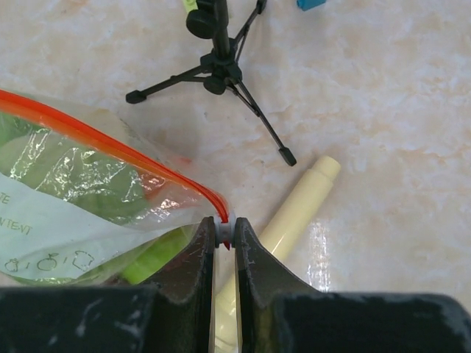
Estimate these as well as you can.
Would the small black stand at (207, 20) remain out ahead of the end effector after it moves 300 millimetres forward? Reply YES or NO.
NO
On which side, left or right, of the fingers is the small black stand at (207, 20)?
left
